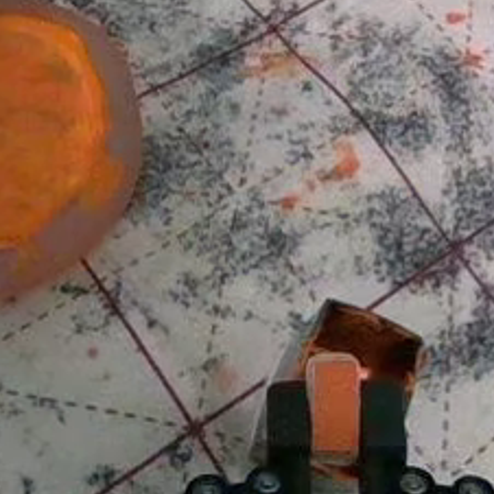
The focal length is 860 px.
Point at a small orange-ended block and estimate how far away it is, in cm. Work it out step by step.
Location: (333, 372)
Edges: (334, 353), (334, 464)
Apparent span = 464 - 353 = 111 px
True span ≈ 1.9 cm
Depth = focal length × true span / apparent span = 860 × 1.9 / 111 = 14.7 cm
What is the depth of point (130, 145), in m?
0.255
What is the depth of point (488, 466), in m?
0.240
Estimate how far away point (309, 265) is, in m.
0.258
